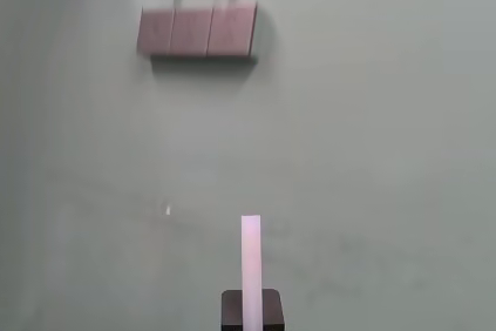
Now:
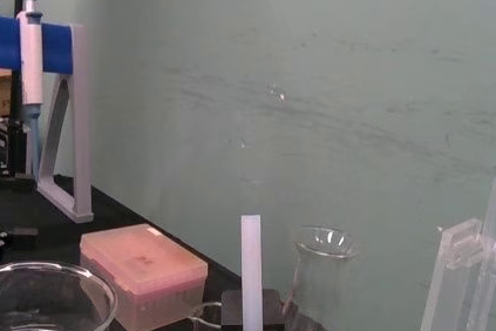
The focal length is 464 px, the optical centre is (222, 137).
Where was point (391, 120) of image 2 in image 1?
[268, 241]
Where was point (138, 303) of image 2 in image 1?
out of view
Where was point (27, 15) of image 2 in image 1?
out of view
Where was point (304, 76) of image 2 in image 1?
[189, 193]
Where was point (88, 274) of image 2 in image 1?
out of view
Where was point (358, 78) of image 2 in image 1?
[239, 199]
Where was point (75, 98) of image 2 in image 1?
out of view
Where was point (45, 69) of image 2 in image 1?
out of view
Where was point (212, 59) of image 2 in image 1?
[99, 168]
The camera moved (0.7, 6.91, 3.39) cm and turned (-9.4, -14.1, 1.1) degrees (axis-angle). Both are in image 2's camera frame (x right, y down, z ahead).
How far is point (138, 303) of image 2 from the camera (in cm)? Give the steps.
In image 1: out of view, so can't triangulate
Estimated depth ≈ 40.9 cm
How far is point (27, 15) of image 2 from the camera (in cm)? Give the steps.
In image 1: out of view, so can't triangulate
Estimated depth ≈ 58.5 cm
